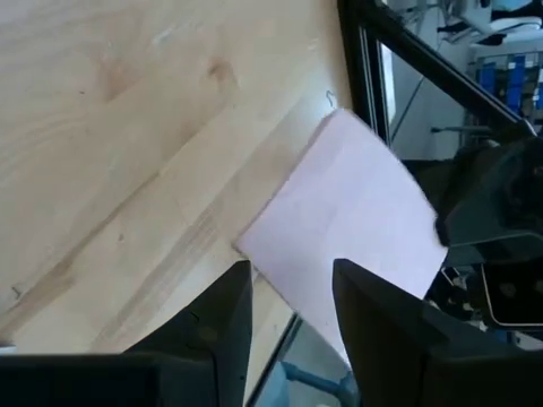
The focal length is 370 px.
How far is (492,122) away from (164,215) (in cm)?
37.0

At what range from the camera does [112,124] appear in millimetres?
184

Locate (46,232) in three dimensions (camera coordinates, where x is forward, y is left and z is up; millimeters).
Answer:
(161, 102, -13)

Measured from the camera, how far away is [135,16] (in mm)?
189

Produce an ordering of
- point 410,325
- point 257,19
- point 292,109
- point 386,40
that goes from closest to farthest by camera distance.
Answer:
point 410,325, point 257,19, point 292,109, point 386,40

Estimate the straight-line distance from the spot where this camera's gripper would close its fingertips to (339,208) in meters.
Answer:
0.038

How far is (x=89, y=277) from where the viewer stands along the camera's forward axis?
182mm

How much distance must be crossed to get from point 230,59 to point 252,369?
0.863 feet

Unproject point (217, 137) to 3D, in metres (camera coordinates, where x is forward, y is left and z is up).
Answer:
(0.254, 0.038, 0.046)

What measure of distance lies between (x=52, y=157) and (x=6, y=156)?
19 mm

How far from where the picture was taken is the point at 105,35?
0.577 ft

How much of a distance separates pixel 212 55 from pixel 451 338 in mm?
227

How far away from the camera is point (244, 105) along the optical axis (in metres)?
0.277

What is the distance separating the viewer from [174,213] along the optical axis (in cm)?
22.8

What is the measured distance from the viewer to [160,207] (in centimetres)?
21.7

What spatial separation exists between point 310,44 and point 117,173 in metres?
0.246

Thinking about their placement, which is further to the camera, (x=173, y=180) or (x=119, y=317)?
(x=173, y=180)

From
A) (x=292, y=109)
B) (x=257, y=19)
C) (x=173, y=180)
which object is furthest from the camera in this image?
(x=292, y=109)

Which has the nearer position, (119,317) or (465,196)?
(465,196)

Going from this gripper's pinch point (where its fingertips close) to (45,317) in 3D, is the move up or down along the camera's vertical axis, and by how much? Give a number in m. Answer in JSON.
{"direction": "down", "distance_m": 0.033}

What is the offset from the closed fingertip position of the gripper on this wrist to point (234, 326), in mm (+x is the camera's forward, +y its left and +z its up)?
(-39, 13, -4)

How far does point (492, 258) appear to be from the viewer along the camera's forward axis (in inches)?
8.10

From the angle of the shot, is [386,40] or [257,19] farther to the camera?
[386,40]

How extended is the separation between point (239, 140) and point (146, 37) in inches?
3.98

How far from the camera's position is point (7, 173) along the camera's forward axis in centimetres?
14.5

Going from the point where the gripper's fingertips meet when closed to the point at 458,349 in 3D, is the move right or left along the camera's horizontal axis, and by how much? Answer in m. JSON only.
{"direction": "right", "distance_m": 0.024}

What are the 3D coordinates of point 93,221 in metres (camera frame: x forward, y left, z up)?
(0.180, 0.090, -0.009)
